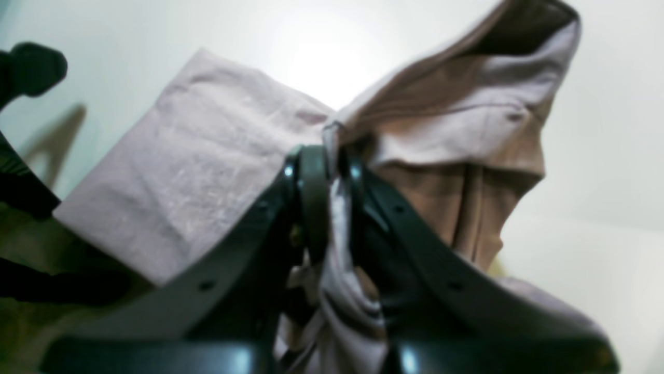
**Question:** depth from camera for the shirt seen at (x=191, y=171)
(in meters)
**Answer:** In camera coordinates, the shirt seen at (x=191, y=171) has a depth of 0.218 meters.

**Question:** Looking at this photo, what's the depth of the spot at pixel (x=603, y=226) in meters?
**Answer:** The spot at pixel (x=603, y=226) appears at a camera distance of 0.228 meters.

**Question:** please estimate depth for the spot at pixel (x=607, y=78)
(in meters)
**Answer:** The distance between the camera and the spot at pixel (x=607, y=78) comes out to 0.249 meters.

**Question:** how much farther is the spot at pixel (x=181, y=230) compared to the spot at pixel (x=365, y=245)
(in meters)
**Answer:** Compared with the spot at pixel (x=365, y=245), the spot at pixel (x=181, y=230) is farther from the lens by 0.118 meters.

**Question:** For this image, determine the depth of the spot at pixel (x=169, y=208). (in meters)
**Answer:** The spot at pixel (x=169, y=208) appears at a camera distance of 0.213 meters.

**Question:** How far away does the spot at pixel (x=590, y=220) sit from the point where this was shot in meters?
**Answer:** The camera sees the spot at pixel (x=590, y=220) at a depth of 0.229 meters.

